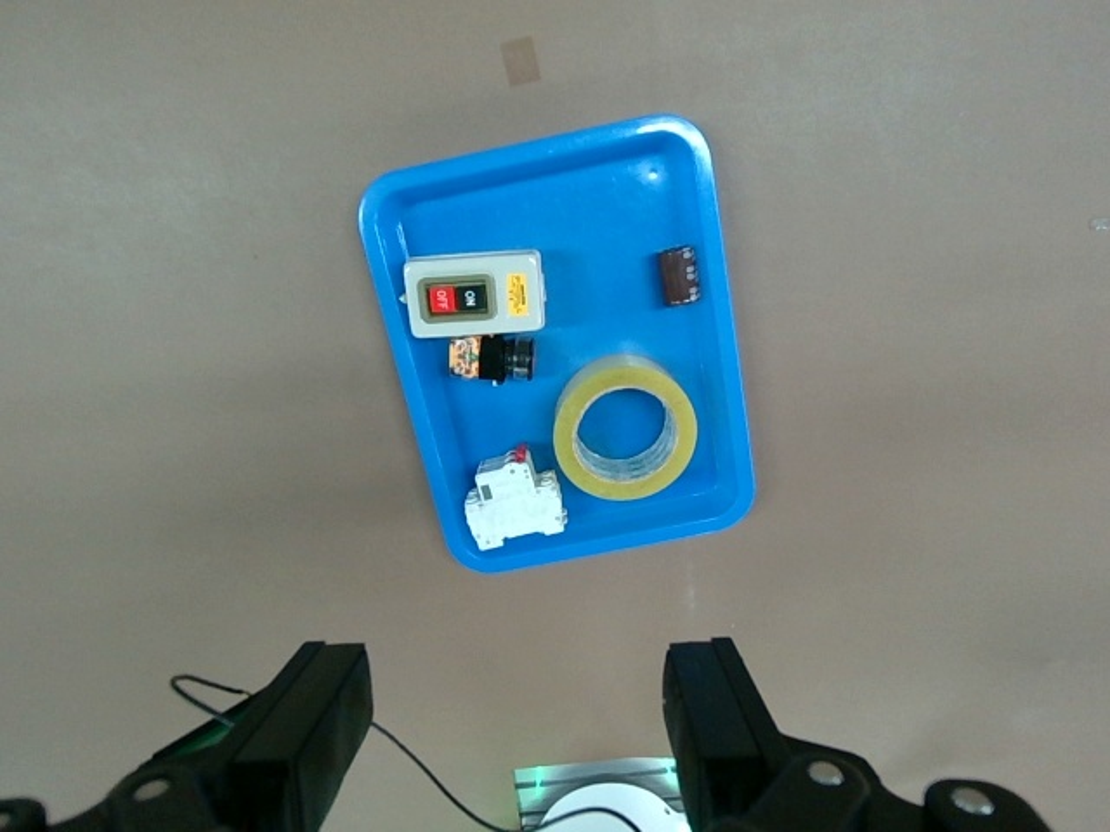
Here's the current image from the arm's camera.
- Suppose the tape roll gets the label 'smaller item' and the blue tray at (599,198) gets 'larger item'. Is that labeling mistaken?
= no
- If I'm setting the blue tray at (599,198) down, will it need more room than the tape roll?
= yes
